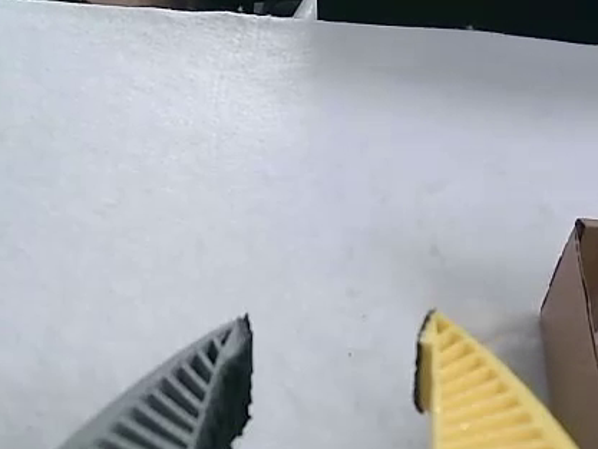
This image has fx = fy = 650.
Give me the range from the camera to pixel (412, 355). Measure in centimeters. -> 26
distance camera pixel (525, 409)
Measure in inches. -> 4
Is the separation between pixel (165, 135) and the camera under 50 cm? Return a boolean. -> true
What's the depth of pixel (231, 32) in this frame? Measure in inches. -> 18
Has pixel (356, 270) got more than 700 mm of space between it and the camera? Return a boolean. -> false
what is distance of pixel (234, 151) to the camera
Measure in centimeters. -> 35
